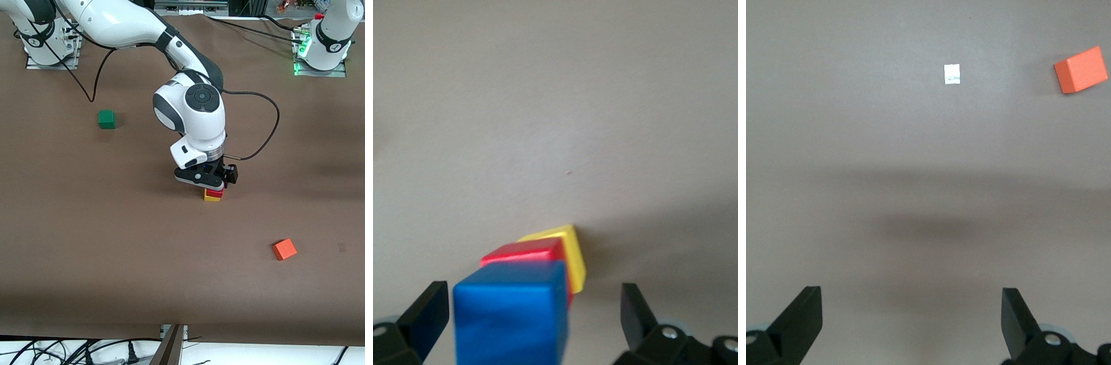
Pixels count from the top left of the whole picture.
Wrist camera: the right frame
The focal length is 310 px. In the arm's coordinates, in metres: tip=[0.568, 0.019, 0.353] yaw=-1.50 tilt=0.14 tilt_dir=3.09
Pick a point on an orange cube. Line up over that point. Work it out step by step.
Orange cube: pixel (1080, 69)
Going straight down, the gripper lands at: (929, 166)
Error right in the image ≈ 0.221 m
Error up in the image ≈ 0.148 m
Image right, in the arm's axes = (cos(yaw), sin(yaw)) = (cos(-1.50), sin(-1.50)) = (0.071, -0.997)
Image up, in the arm's axes = (-sin(yaw), cos(yaw)) = (0.997, 0.071)
Move = error right × image right + error up × image up = 0.221 × (0.071, -0.997) + 0.148 × (0.997, 0.071) = (0.163, -0.210) m
New position = tip + move = (0.568, 0.019) + (0.163, -0.210) = (0.731, -0.191) m
Length of the move = √(0.163² + (-0.210)²) = 0.266 m
Lined up before the move (within 0.02 m)? 0.266 ≥ 0.02, so no
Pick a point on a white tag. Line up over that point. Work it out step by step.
White tag: pixel (953, 73)
Going straight down, the gripper lands at: (929, 166)
Error right in the image ≈ 0.042 m
Error up in the image ≈ 0.148 m
Image right, in the arm's axes = (cos(yaw), sin(yaw)) = (cos(-1.50), sin(-1.50)) = (0.071, -0.997)
Image up, in the arm's axes = (-sin(yaw), cos(yaw)) = (0.997, 0.071)
Move = error right × image right + error up × image up = 0.042 × (0.071, -0.997) + 0.148 × (0.997, 0.071) = (0.151, -0.031) m
New position = tip + move = (0.568, 0.019) + (0.151, -0.031) = (0.719, -0.012) m
Length of the move = √(0.151² + (-0.031)²) = 0.154 m
Lined up before the move (within 0.02 m)? 0.154 ≥ 0.02, so no
